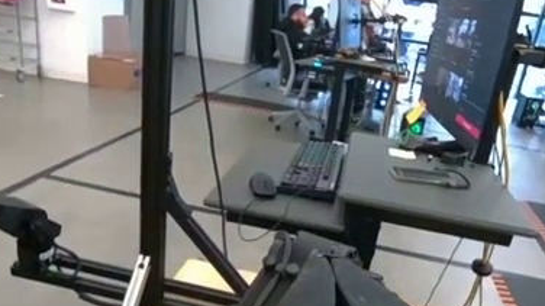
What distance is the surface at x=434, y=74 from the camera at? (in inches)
54.6
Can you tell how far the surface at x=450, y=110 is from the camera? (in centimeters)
120.5
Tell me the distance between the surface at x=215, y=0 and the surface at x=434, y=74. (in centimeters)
537.4
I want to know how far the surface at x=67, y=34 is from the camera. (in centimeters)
568.2
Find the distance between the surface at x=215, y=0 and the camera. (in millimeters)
6332
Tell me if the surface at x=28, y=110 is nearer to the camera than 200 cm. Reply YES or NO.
NO
